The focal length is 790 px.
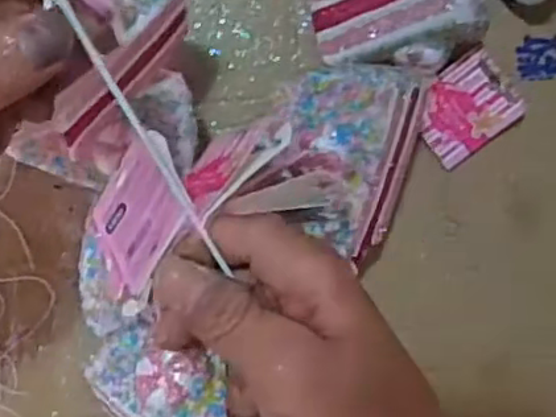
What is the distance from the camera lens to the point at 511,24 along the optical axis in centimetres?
44.3

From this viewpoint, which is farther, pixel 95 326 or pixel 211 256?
pixel 95 326

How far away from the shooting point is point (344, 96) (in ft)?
1.156

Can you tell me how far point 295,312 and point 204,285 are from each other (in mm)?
35

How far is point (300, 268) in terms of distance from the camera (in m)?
0.299

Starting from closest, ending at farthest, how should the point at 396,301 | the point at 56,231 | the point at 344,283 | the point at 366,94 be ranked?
the point at 344,283
the point at 366,94
the point at 56,231
the point at 396,301

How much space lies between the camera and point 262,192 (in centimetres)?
30.9

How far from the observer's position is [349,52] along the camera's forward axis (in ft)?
1.389

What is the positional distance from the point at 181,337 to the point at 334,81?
131mm

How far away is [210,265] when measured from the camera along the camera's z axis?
11.81 inches

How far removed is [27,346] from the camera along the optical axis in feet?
1.391

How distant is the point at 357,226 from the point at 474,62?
0.133 m

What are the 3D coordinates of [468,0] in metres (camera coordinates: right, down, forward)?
(0.093, -0.102, 0.386)

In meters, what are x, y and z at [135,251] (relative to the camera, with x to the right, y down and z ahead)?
(-0.057, 0.017, 0.313)

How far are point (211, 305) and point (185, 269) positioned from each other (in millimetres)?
17

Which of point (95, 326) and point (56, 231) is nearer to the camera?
point (95, 326)

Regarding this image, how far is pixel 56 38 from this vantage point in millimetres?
246

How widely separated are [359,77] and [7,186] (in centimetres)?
20.3

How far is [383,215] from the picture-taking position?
39.5 cm

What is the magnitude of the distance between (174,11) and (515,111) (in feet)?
0.659

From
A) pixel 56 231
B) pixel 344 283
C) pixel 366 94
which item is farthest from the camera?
pixel 56 231

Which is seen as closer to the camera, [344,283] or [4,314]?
[344,283]

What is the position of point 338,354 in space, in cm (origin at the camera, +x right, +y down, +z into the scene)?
(2.1, 5.1, 28.1)
